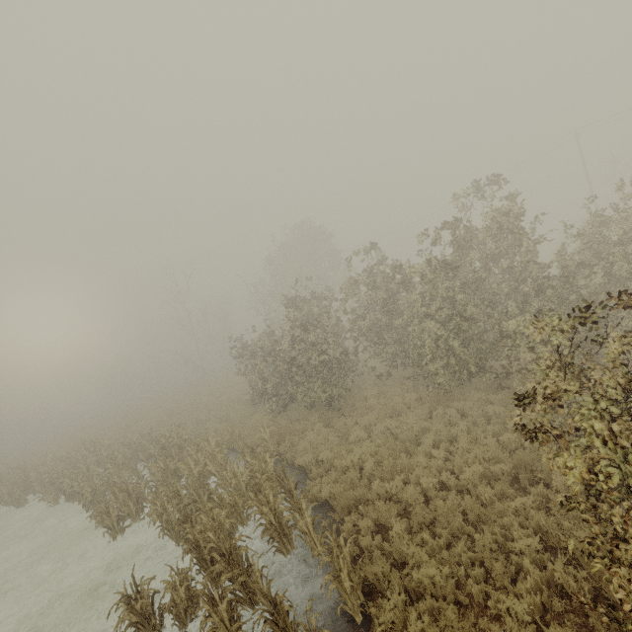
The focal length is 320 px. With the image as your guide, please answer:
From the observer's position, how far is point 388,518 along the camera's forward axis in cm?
764

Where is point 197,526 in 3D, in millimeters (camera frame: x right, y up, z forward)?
(-3213, -5692, 8531)

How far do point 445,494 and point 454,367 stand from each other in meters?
4.76

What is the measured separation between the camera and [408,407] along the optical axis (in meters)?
13.6

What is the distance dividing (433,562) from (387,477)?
10.2 feet

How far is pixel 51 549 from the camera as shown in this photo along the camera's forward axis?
539 inches

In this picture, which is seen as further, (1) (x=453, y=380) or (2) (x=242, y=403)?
(2) (x=242, y=403)

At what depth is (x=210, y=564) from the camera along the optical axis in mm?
7770

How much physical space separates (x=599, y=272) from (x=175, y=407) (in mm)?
31581

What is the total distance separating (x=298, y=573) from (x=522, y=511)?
17.1 feet

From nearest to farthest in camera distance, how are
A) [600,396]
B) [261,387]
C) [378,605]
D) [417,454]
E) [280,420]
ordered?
[600,396] < [378,605] < [417,454] < [280,420] < [261,387]

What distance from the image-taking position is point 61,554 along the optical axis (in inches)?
512

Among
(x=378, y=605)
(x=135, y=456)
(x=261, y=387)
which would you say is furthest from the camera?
(x=135, y=456)

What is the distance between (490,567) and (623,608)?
2.32 meters

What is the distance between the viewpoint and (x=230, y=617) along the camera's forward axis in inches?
235

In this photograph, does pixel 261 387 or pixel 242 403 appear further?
pixel 242 403

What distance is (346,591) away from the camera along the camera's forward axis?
227 inches

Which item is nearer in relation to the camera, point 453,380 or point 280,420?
point 453,380

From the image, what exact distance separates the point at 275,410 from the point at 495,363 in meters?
11.5

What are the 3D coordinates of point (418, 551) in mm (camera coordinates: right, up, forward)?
(2105, -4850, 6508)

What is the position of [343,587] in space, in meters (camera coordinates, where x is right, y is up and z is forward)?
(0.49, -4.92, 5.73)
